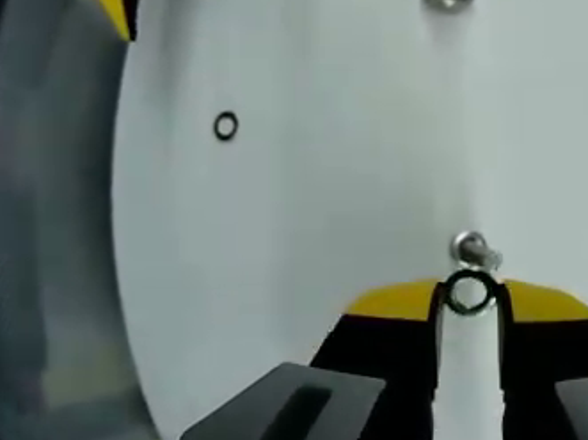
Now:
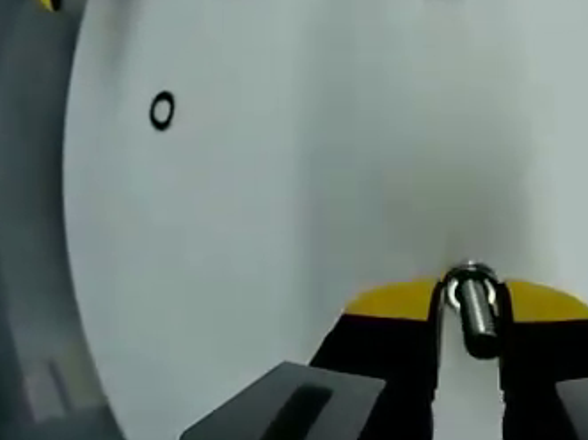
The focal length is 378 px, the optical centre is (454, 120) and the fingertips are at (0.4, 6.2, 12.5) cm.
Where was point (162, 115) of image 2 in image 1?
[226, 130]
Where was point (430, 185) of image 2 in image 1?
[437, 197]
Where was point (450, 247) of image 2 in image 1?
[449, 251]
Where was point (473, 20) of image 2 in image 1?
[470, 75]
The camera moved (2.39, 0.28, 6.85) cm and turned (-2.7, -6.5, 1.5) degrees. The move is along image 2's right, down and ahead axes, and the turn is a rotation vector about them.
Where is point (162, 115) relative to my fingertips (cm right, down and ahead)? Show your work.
In image 1: (226, 130)
Lens distortion: too large to triangulate
Depth ≈ 14.2 cm
Right of the camera ≈ -14.0 cm
Down from the camera ≈ -0.2 cm
Offset = (right, down, depth) - fingertips = (-14.0, -0.2, 14.2) - (0.4, 6.2, 12.5) = (-14.4, -6.4, 1.7) cm
Between the fingers? no
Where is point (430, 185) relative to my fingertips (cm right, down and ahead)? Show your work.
In image 1: (437, 197)
Lens distortion: small
Without the rotation = (437, 197) rotated by (2.7, 6.5, -1.5) degrees = (482, 179)
Parallax in x = 482 - 430 = 52 px
Pixels from centre = 482 - 454 = 28 px
Depth = (focal length * move right - pixels from centre * move ahead) / parallax = (378 * 2.39 - 28 * 6.85) / 52 = (903.42 - 191.8) / 52 = 711.62 / 52 = 13.7 cm
Right of the camera = (x - centre x) * depth / focal length = (430 - 454) * 13.7 / 378 = -0.9 cm
Down from the camera = (y - centre y) * depth / focal length = (185 - 120) * 13.7 / 378 = 2.4 cm
Offset = (right, down, depth) - fingertips = (-0.9, 2.4, 13.7) - (0.4, 6.2, 12.5) = (-1.3, -3.8, 1.2) cm
Between the fingers? no
